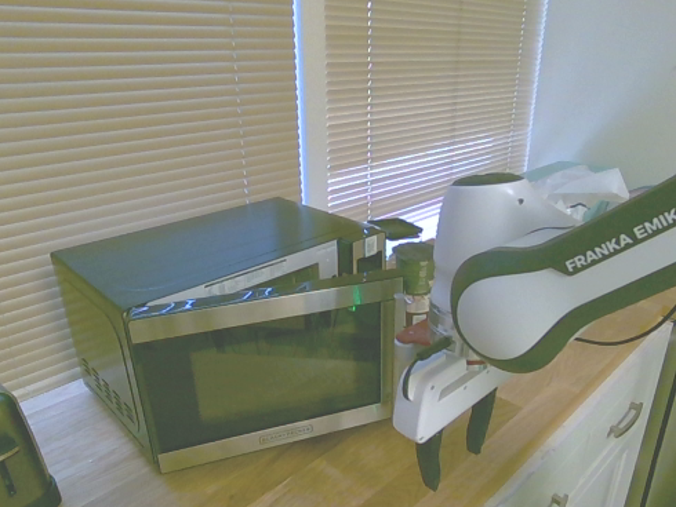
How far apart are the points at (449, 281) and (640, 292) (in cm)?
20.3
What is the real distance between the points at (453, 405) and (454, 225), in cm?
19.0
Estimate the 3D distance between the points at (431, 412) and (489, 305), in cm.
17.6
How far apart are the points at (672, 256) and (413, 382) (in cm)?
26.0
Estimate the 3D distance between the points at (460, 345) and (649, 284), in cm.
22.2
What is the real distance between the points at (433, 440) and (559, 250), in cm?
28.0
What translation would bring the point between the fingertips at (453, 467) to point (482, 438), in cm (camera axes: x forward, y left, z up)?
0.9, -3.7, 3.2
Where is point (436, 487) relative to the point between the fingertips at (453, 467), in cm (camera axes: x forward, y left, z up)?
-4.2, 2.6, -0.7
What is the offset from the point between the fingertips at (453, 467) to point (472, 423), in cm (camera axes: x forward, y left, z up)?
1.4, -2.6, 4.9
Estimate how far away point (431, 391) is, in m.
0.530
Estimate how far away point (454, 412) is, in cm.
57.7
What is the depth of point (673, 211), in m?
0.333
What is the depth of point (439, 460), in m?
0.601
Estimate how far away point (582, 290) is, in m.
0.373
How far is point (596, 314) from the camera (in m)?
0.374
